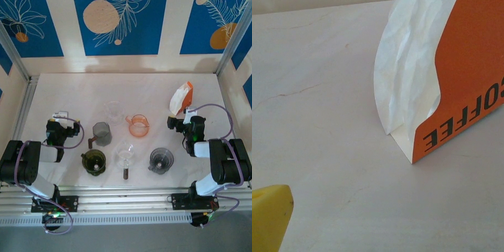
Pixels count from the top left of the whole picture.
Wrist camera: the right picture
Prompt: Give the along-axis distance from the fingertip plane to the filter pack @ (475, 69). I need it in centimetres. Reply in plain English.
Response: 8.1 centimetres.

Prompt: Is 6 centimetres more than the distance from the fingertips to the paper filters @ (406, 58)? (yes/no)
Response: no

Prompt: Is the filter pack @ (475, 69) positioned to the left or right of the gripper in this frame? Reply in plain English.
Response: Right.

